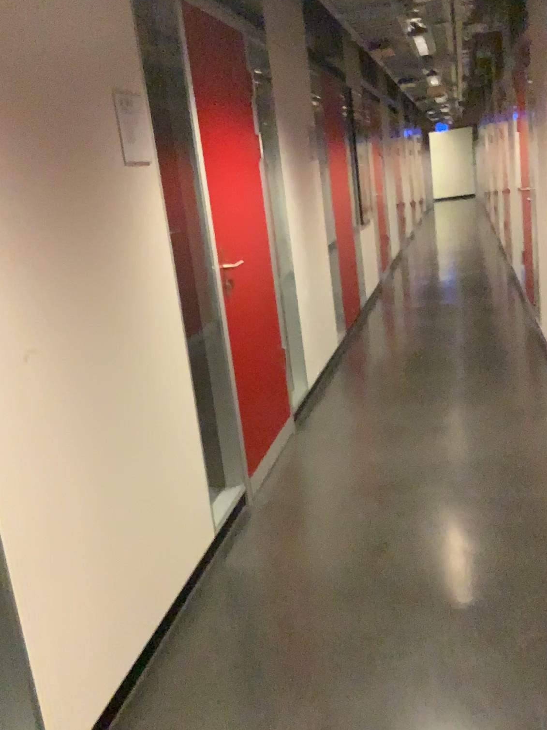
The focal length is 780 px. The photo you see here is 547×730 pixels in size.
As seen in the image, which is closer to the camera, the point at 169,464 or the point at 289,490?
the point at 169,464

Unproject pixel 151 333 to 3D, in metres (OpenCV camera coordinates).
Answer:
(-0.40, -0.10, 2.53)

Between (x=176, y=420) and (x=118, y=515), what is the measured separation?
54 cm

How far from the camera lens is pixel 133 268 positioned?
2.45m

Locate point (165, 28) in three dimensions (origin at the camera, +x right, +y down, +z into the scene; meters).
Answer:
(-0.41, -1.29, 2.98)

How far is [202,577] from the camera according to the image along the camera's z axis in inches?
112

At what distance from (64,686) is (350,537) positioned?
4.62ft

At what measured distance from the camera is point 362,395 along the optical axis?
481cm

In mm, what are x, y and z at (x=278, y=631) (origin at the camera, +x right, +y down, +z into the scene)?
(15, 847, 2461)

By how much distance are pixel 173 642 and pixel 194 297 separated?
4.39 ft

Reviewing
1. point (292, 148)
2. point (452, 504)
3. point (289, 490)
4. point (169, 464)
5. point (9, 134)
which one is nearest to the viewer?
point (9, 134)

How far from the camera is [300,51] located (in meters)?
5.00

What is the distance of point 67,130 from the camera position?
2.08 meters

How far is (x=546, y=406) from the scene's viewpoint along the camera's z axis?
421 centimetres

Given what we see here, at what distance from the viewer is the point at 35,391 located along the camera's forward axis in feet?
6.08

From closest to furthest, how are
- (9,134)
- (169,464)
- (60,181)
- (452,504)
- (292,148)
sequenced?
(9,134), (60,181), (169,464), (452,504), (292,148)

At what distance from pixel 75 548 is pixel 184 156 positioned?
175 cm

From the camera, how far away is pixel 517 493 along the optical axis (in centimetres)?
322

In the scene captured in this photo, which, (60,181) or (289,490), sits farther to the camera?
(289,490)

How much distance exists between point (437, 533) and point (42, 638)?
1.65 m

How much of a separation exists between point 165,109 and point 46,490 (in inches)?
68.4

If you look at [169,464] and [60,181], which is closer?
[60,181]

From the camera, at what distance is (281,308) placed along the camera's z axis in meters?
4.39
